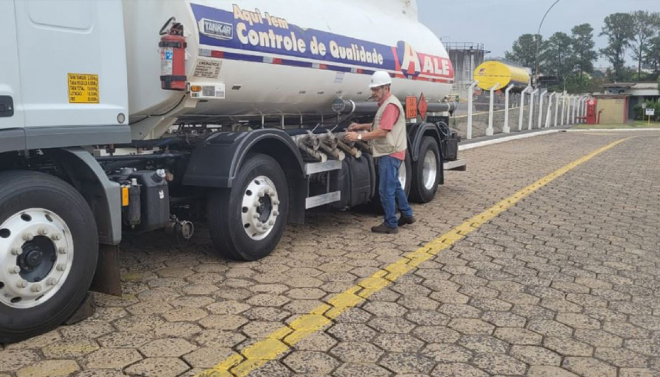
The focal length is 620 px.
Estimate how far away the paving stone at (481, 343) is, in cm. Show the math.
Edges: (459, 343), (507, 343)
Real size: about 30.4 cm
Size in pixels = 507 - 459 = 48 px
Depth = focal length * real size / size in pixels = 620 * 30.4 / 48 = 392.7 cm
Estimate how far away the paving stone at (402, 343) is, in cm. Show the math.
Edges: (374, 343), (424, 343)
Real size: about 31.0 cm
Size in pixels = 424 - 374 = 50 px
Depth = focal length * real size / size in pixels = 620 * 31.0 / 50 = 384.4 cm
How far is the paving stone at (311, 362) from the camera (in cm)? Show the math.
Edges: (282, 361), (337, 366)
Real size: about 31.5 cm
Size in pixels = sqrt((337 - 282)^2 + (366 - 361)^2) = 55 px
Depth = focal length * real size / size in pixels = 620 * 31.5 / 55 = 355.1 cm
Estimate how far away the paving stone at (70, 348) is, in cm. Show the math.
Edges: (41, 351), (99, 347)
Real size: about 34.4 cm
Size in pixels = sqrt((99 - 41)^2 + (351 - 347)^2) = 58 px
Depth = focal length * real size / size in pixels = 620 * 34.4 / 58 = 367.7 cm
